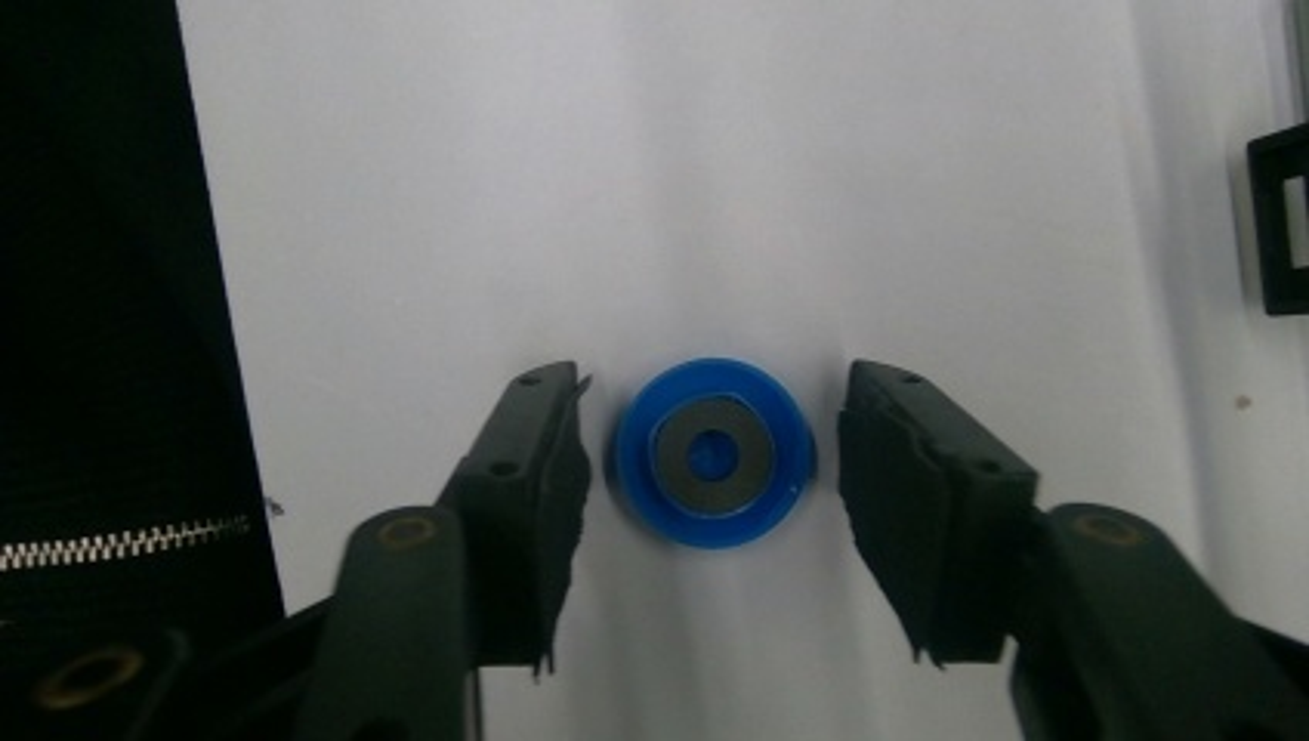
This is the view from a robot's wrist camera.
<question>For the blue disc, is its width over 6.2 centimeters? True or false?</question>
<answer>False</answer>
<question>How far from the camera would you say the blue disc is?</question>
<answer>10.3 centimeters</answer>
